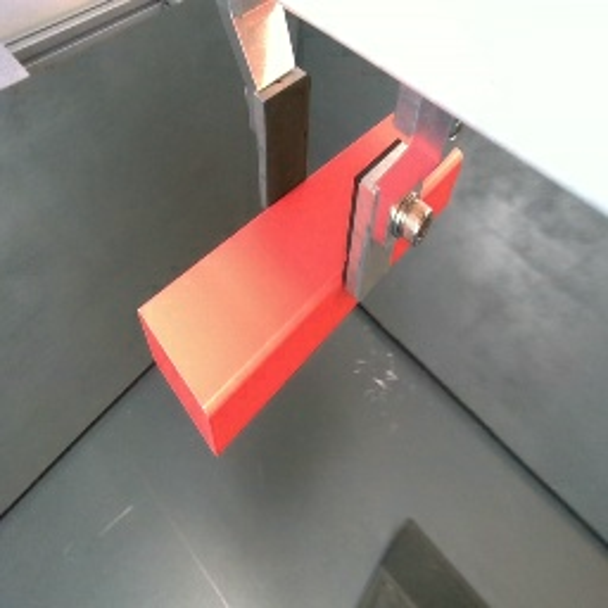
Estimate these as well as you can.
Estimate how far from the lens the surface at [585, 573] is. 12.8 inches.
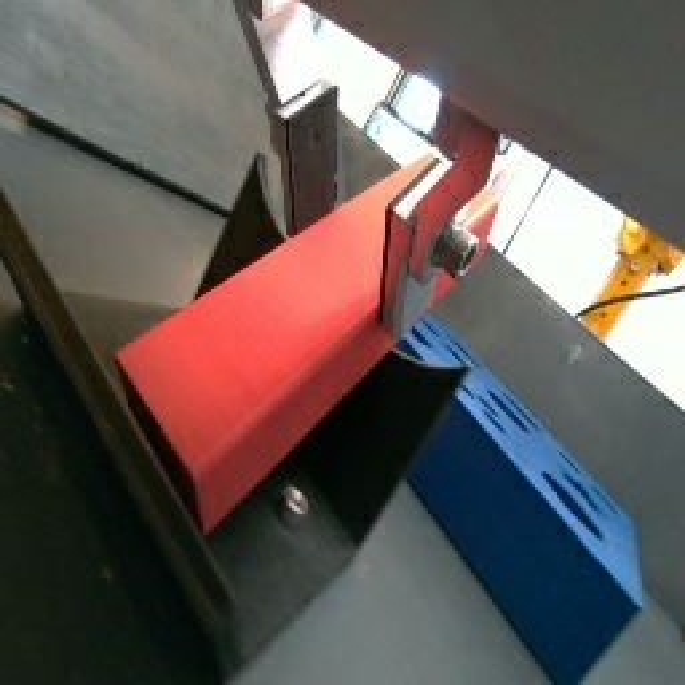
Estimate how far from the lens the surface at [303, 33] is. 4.9 inches.
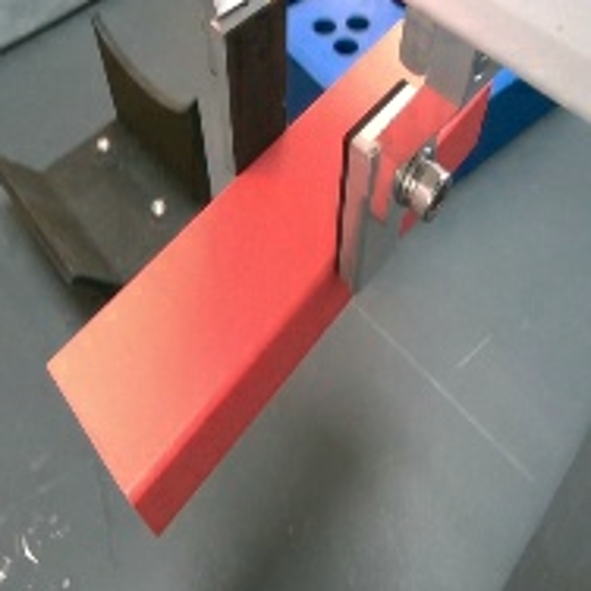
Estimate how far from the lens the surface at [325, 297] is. 5.5 inches.
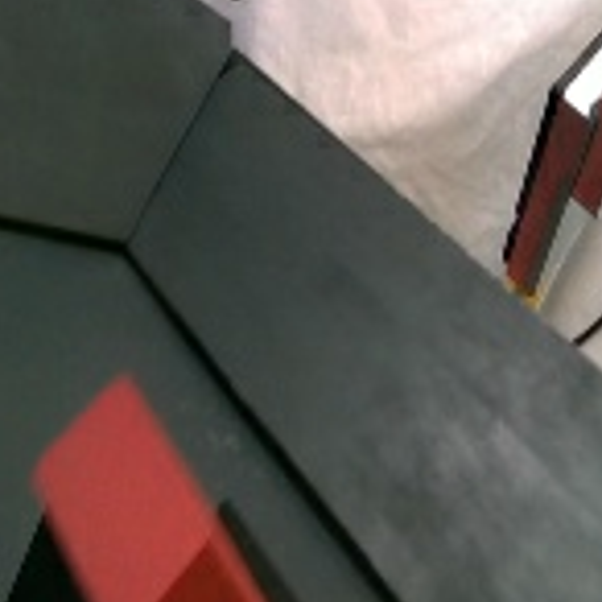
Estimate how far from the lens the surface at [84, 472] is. 6.0 inches.
